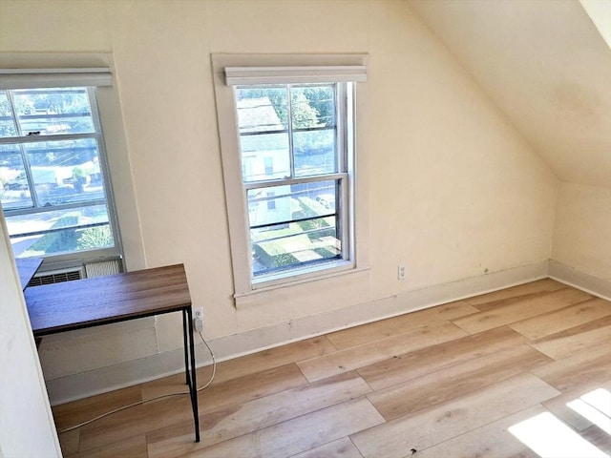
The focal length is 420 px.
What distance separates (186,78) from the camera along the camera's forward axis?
231 centimetres

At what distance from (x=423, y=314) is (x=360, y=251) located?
77cm

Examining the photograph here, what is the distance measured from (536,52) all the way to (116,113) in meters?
2.37

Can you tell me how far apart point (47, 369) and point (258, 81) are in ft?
6.60

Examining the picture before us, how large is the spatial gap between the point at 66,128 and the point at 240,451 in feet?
6.04

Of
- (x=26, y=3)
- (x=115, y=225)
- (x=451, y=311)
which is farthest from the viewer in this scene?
(x=451, y=311)

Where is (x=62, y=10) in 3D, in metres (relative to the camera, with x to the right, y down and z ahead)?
(-1.16, -1.04, 2.02)

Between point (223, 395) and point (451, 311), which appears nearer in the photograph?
point (223, 395)

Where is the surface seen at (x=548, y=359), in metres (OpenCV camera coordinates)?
(1.51, 0.81, 2.63)

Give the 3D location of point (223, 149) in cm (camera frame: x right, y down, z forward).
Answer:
(-48, -46, 247)

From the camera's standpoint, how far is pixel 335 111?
2785 millimetres

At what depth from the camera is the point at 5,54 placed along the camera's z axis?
76.7 inches

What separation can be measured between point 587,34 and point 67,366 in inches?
129

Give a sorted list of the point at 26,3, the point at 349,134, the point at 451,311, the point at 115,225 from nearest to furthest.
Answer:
the point at 26,3 < the point at 115,225 < the point at 349,134 < the point at 451,311

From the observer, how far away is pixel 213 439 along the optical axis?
2117 millimetres

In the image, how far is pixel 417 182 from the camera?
308 centimetres

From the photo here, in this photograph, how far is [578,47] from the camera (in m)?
2.22

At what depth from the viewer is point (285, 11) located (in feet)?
8.00

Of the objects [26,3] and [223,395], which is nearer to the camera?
[26,3]

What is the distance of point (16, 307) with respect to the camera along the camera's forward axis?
140cm

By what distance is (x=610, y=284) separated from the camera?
11.0 ft

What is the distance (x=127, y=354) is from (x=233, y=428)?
82 cm
